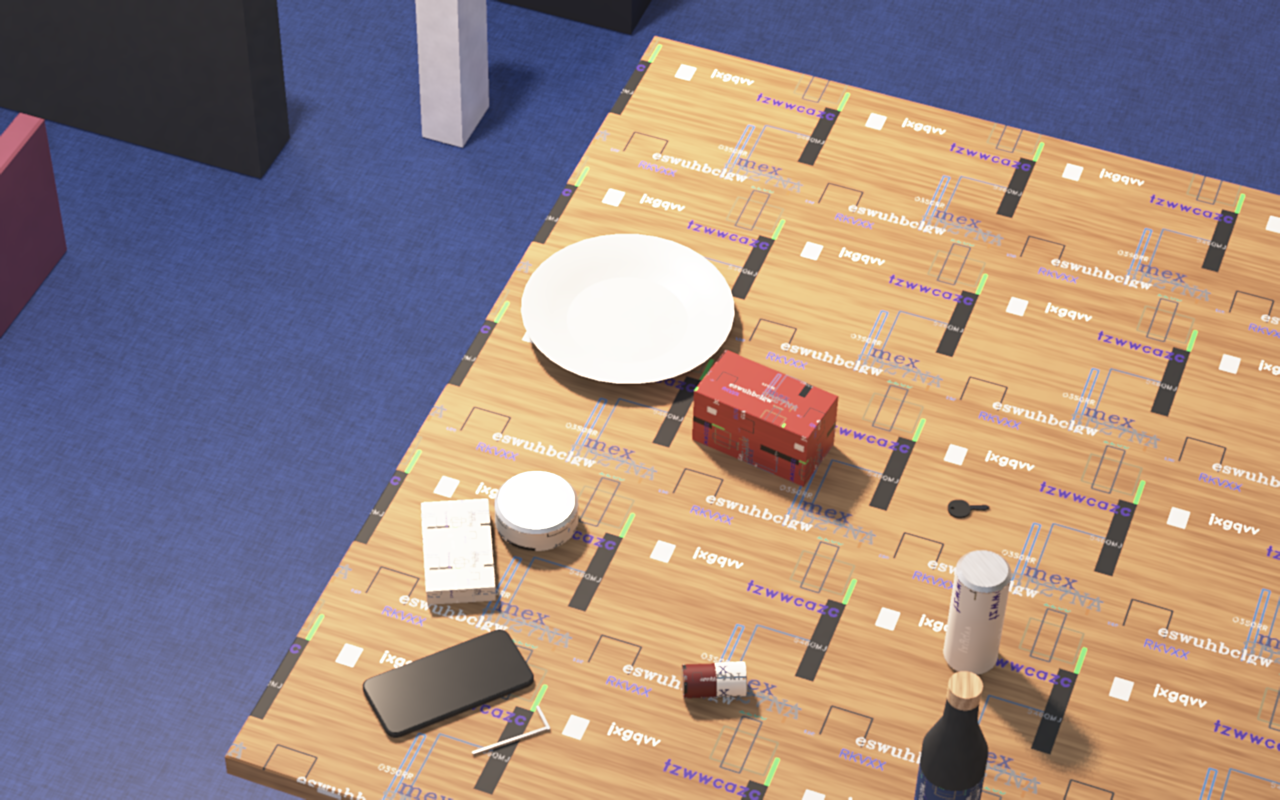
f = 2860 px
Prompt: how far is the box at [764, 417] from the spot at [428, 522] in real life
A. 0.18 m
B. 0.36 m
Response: B

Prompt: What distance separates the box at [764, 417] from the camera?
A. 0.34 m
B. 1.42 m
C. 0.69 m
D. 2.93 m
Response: D

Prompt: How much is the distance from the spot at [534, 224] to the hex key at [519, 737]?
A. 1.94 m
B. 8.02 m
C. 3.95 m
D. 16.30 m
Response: A

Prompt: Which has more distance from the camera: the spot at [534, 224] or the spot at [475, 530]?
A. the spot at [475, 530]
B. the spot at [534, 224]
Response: B

